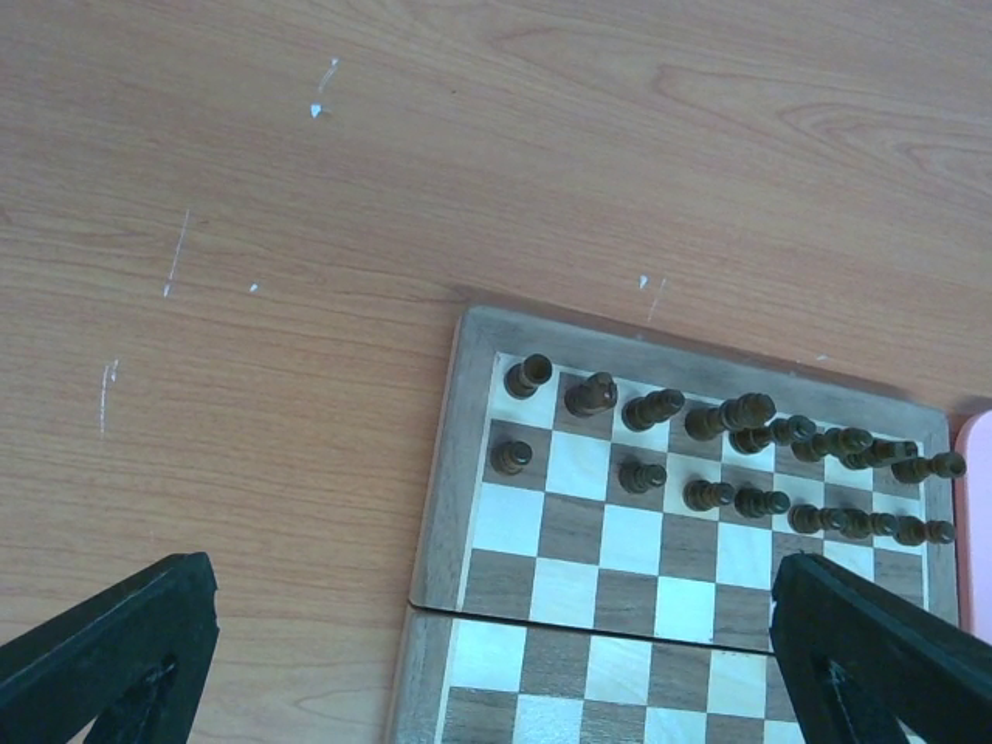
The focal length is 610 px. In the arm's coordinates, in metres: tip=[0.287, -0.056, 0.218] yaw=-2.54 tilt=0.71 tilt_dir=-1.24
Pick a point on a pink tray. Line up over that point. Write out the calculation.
Pink tray: at (972, 492)
Spot straight below the gripper: (399, 548)
Offset right in the picture ≈ 0.335 m
Offset up in the picture ≈ 0.029 m
Picture right, in the arm's axes = (cos(yaw), sin(yaw)) = (cos(-2.54), sin(-2.54)) = (-0.824, -0.566)
Picture up, in the arm's axes = (-sin(yaw), cos(yaw)) = (0.566, -0.824)
Move = offset right * picture right + offset up * picture up = 0.335 * (-0.824, -0.566) + 0.029 * (0.566, -0.824) = (-0.260, -0.214) m
Target = tip + move = (0.287, -0.056) + (-0.260, -0.214) = (0.027, -0.270) m
Distance to move = sqrt((-0.260)^2 + (-0.214)^2) = 0.337 m
Lined up before moving (within 0.02 m)? 0.337 >= 0.02, so no
